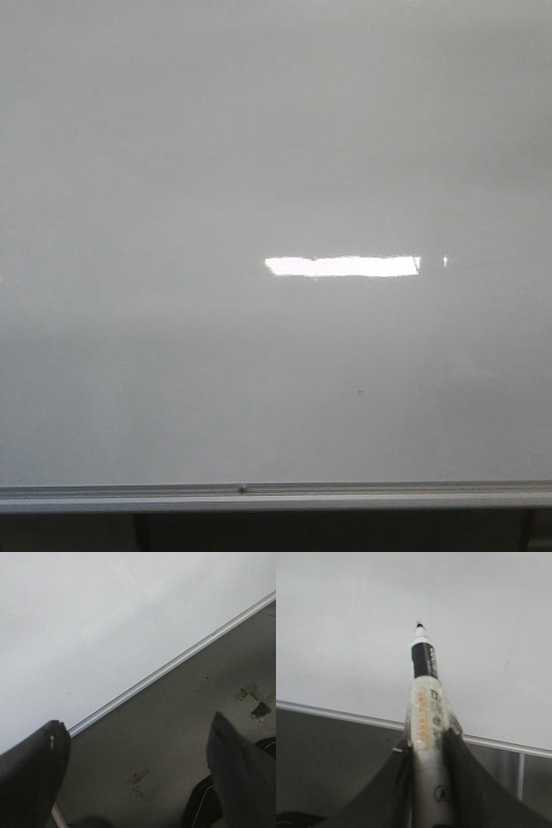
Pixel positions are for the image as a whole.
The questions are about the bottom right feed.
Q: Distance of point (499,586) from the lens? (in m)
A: 0.286 meters
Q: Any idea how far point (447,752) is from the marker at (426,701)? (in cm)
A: 2.2 centimeters
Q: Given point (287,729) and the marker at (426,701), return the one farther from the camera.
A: Point (287,729)
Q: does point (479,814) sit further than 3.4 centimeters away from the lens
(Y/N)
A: Y
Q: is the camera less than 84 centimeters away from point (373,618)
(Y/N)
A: Y
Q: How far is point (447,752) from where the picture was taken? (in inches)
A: 4.3 inches
